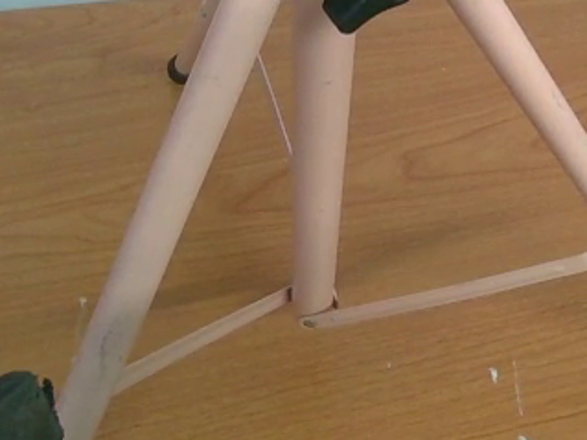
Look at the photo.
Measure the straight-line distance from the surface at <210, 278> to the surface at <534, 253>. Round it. Approx. 18 centimetres.
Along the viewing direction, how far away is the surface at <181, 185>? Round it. Approx. 18 centimetres.
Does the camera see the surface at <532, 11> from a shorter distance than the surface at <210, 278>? No.
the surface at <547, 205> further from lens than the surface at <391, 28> No.
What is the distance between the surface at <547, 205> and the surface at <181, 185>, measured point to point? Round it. Approx. 30 centimetres.
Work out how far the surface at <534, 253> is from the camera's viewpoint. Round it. Approx. 41 centimetres.
